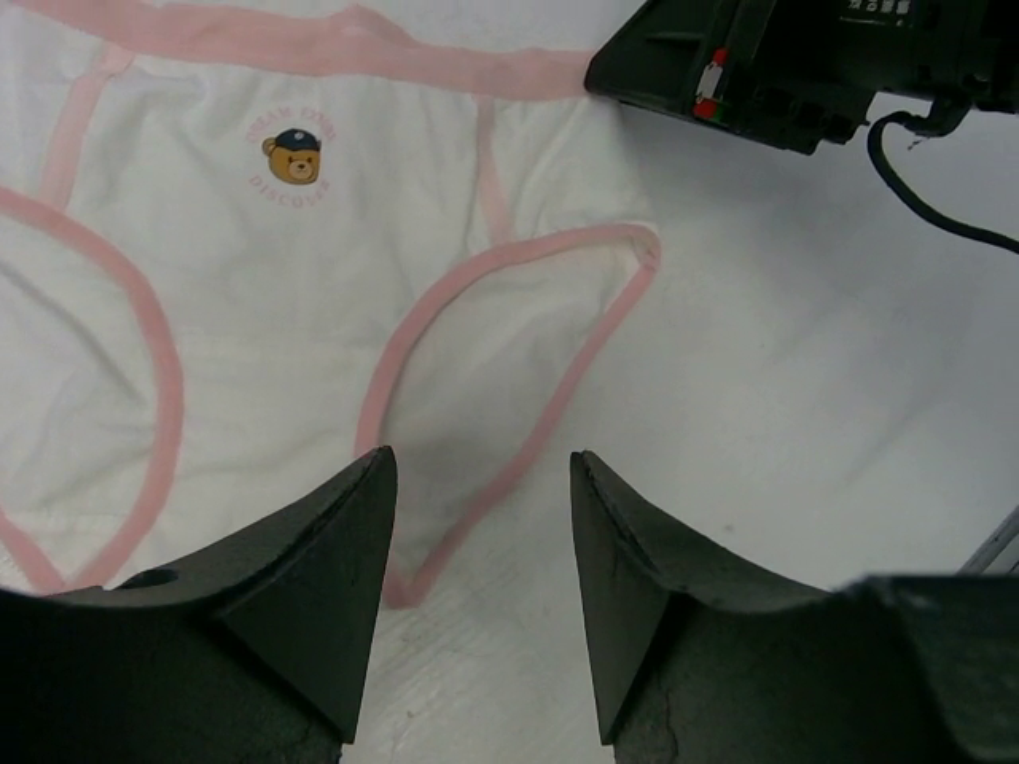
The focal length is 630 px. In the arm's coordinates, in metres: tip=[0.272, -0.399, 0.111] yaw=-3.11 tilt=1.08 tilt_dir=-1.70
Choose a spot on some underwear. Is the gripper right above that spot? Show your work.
Underwear: pixel (303, 242)
Going straight down, the gripper lands at: (426, 473)
Error right in the image ≈ -0.049 m
Error up in the image ≈ 0.085 m
Image right, in the arm's axes = (cos(yaw), sin(yaw)) = (cos(-3.11), sin(-3.11)) = (-1.000, -0.032)
Image up, in the arm's axes = (-sin(yaw), cos(yaw)) = (0.032, -1.000)
Move = error right × image right + error up × image up = -0.049 × (-1.000, -0.032) + 0.085 × (0.032, -1.000) = (0.052, -0.083) m
Target = tip + move = (0.272, -0.399) + (0.052, -0.083) = (0.324, -0.482) m
Length of the move = √(0.052² + (-0.083)²) = 0.098 m
Lined up (within 0.02 m)? 0.098 ≥ 0.02, so no
